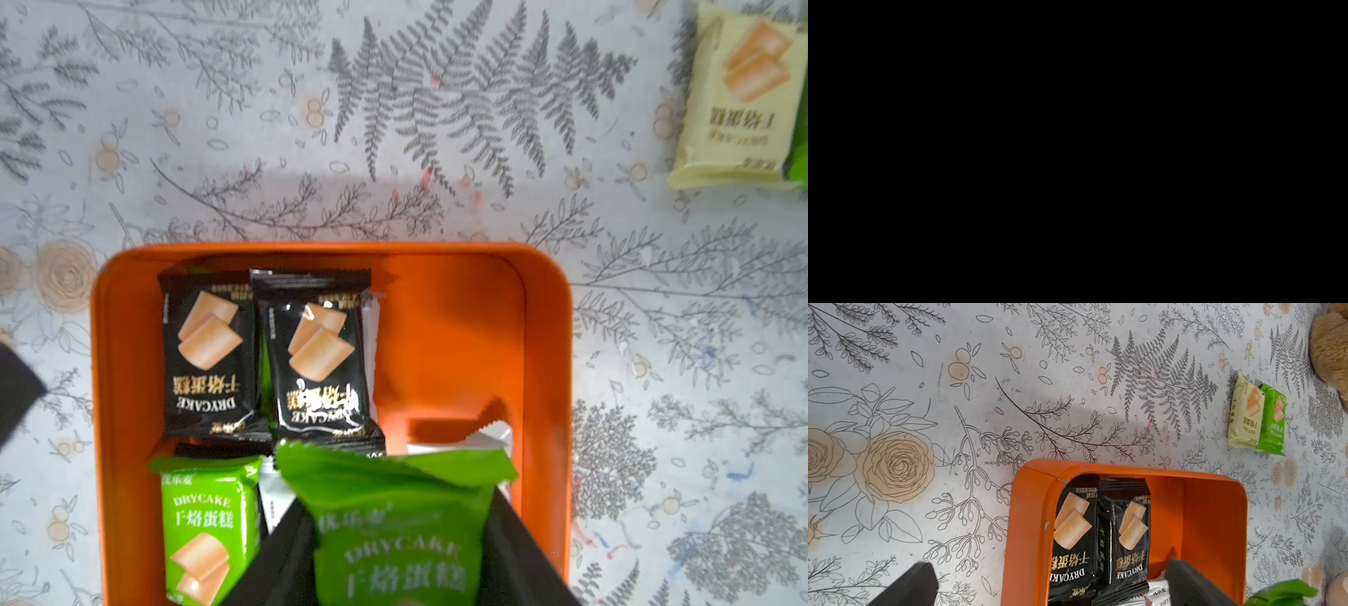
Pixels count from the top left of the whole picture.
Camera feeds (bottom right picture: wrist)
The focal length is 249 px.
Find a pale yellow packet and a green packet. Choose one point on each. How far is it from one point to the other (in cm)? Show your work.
Pale yellow packet: at (1245, 413), depth ~ 28.9 cm
Green packet: at (1271, 419), depth ~ 31.3 cm
Gap across the image ~ 5.2 cm
Depth gap = 31.3 - 28.9 = 2.4 cm
Distance = sqrt(gap across the image**2 + depth gap**2) = sqrt(5.2**2 + 2.4**2) = 5.7 cm
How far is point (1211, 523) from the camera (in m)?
0.228
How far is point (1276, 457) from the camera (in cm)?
34.7
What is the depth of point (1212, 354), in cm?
28.6
